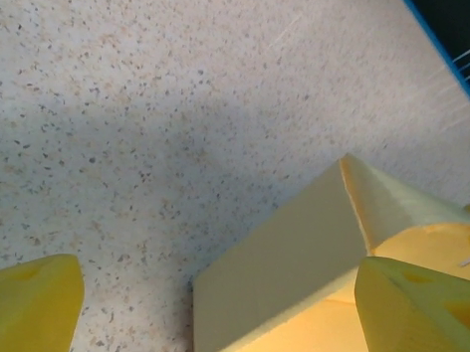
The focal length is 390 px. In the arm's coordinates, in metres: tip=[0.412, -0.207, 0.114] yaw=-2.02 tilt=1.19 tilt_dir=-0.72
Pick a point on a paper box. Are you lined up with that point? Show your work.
Paper box: pixel (274, 302)
Where the gripper would land if it went straight down: (84, 331)
Gap right in the picture ≈ 0.048 m
Gap up in the picture ≈ 0.006 m
Picture right, in the arm's axes = (cos(yaw), sin(yaw)) = (cos(-2.02), sin(-2.02)) = (-0.434, -0.901)
Picture up, in the arm's axes = (-sin(yaw), cos(yaw)) = (0.901, -0.434)
Move = gap right · picture right + gap up · picture up = 0.048 · (-0.434, -0.901) + 0.006 · (0.901, -0.434) = (-0.015, -0.046) m
Target = tip + move = (0.412, -0.207) + (-0.015, -0.046) = (0.397, -0.253) m
Distance to move = √((-0.015)² + (-0.046)²) = 0.048 m
Lined up (within 0.02 m)? 0.048 ≥ 0.02, so no
